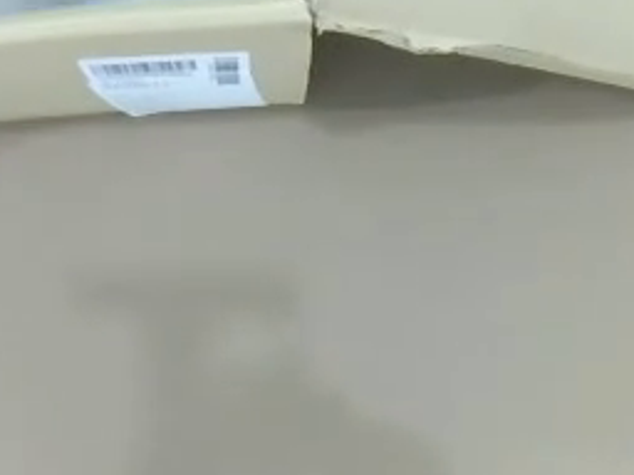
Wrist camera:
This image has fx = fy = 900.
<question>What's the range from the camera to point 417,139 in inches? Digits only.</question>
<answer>13.9</answer>
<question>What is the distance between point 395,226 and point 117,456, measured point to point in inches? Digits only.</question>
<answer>5.6</answer>
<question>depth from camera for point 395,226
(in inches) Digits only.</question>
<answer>13.8</answer>
